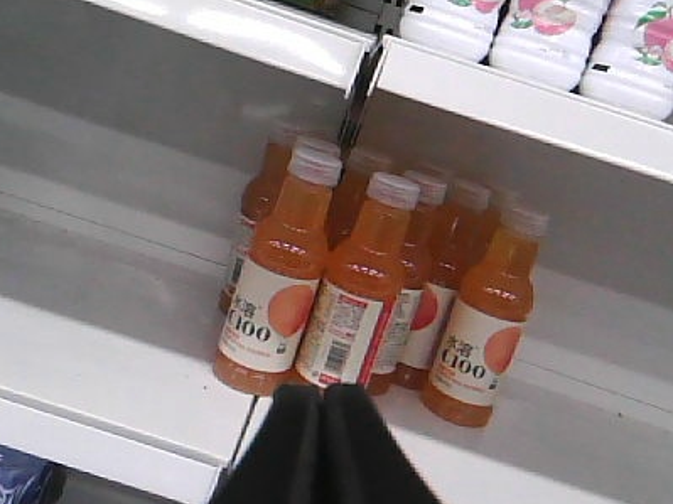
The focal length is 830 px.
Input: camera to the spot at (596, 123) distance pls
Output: ~472 millimetres
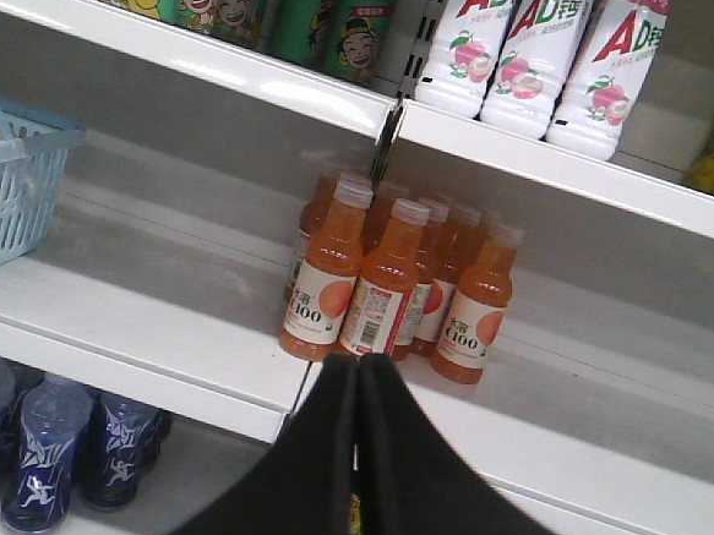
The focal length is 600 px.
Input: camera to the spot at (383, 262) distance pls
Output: ~640 millimetres
